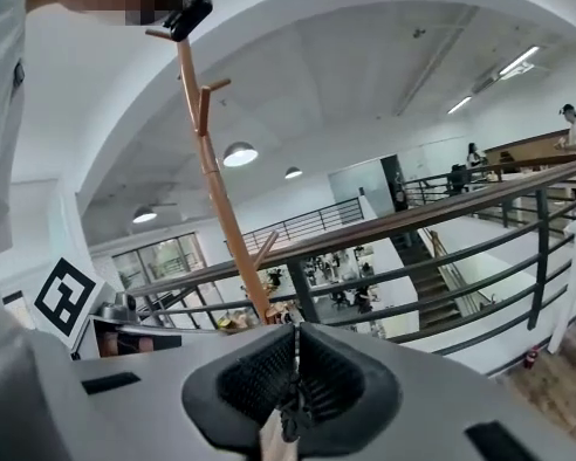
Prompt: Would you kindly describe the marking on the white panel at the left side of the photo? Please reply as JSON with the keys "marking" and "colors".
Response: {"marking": "square fiducial-style code", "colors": ["black", "white"]}

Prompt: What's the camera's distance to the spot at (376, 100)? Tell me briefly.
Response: Maybe 3.94 m.

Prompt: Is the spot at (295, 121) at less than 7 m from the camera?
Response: Yep.

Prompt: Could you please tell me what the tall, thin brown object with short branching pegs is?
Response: A wooden coat stand

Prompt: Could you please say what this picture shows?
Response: A tilted wide-angle view from a gripper shows black gripper fingers in front, a wooden stand with pegs, and a railing overlooking a bright, open indoor space with stairs and hanging lamps.

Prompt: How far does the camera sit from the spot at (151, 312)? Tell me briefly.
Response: Approximately 1.32 m.

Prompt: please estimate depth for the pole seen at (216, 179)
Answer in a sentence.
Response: It's roughly 0.33 m from the lens.

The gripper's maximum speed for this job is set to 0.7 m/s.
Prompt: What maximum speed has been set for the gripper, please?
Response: The gripper's maximum speed is set to 0.7 m/s.

